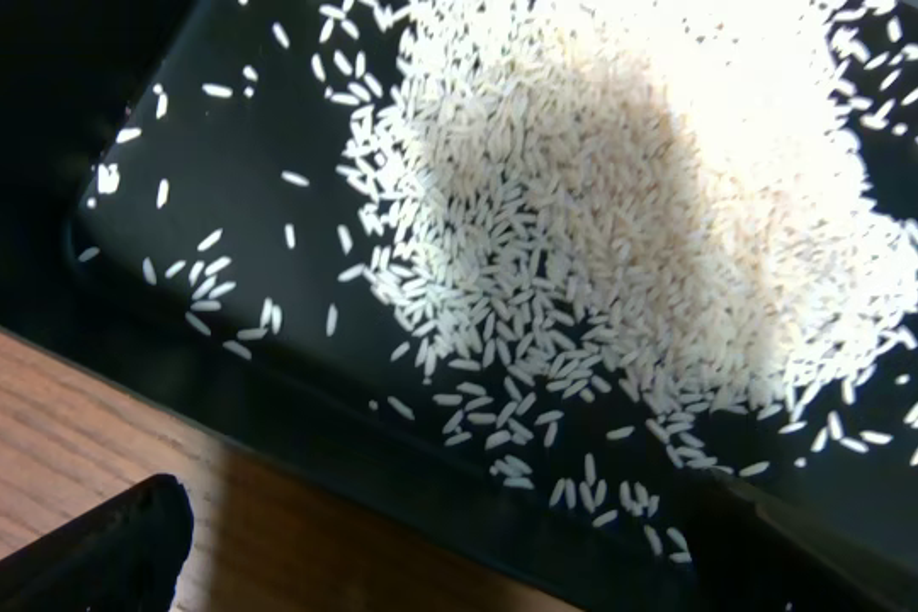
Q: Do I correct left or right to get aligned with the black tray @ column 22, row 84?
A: It's left for the black tray @ column 22, row 84.
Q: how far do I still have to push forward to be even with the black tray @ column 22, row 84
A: The black tray @ column 22, row 84: 4.9 cm.
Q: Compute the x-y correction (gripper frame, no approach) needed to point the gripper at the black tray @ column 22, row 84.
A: Move 8.3 cm to the left and 6.4 cm up.
